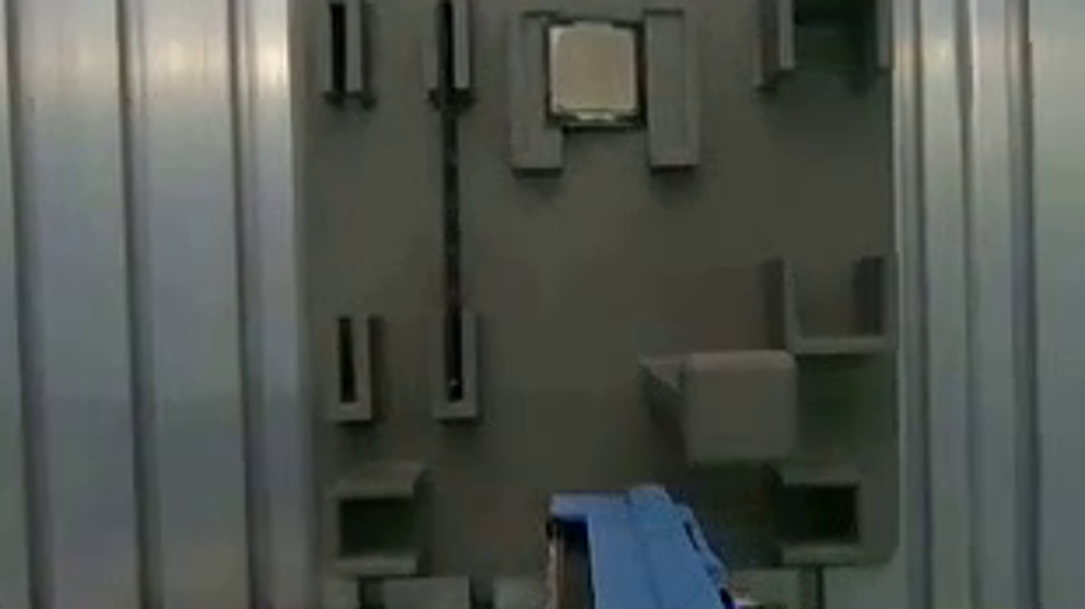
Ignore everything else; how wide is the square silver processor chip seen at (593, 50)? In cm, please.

approximately 3.2 cm

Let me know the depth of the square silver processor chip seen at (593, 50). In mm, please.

approximately 479 mm

